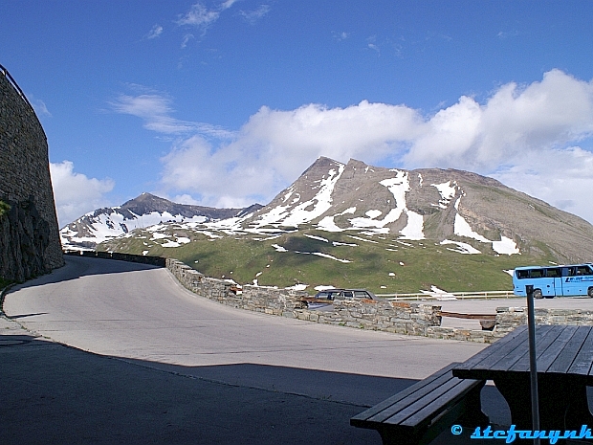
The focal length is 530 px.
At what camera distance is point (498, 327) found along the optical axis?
1400 cm

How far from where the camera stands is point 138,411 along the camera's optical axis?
233 inches

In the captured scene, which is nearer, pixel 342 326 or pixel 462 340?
pixel 462 340

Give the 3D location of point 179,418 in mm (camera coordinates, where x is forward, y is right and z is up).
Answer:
(5654, -1241, -2080)

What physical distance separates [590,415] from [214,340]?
9276 millimetres

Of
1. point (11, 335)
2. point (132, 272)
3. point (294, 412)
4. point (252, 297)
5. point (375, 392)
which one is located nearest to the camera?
point (294, 412)

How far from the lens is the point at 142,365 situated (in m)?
9.07

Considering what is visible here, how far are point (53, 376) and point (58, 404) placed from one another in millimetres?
1718

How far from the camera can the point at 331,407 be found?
608 centimetres

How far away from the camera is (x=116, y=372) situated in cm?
819

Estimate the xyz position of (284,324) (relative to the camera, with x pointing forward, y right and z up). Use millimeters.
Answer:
(16874, -377, -3256)

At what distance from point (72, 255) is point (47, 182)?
1671 centimetres

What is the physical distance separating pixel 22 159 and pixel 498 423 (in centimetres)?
3330

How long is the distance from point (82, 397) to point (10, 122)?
29.2m

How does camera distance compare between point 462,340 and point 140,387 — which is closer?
point 140,387

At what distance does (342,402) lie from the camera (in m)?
6.31

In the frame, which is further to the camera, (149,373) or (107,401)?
(149,373)

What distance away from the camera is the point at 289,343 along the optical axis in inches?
504

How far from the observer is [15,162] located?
3111 centimetres

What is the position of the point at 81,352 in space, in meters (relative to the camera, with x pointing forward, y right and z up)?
(10.12, -4.05, -2.46)

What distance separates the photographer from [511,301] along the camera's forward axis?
38.8 meters

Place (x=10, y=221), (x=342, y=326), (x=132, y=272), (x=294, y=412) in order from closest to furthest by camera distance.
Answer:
(x=294, y=412), (x=342, y=326), (x=10, y=221), (x=132, y=272)

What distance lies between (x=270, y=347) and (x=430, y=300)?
3300cm
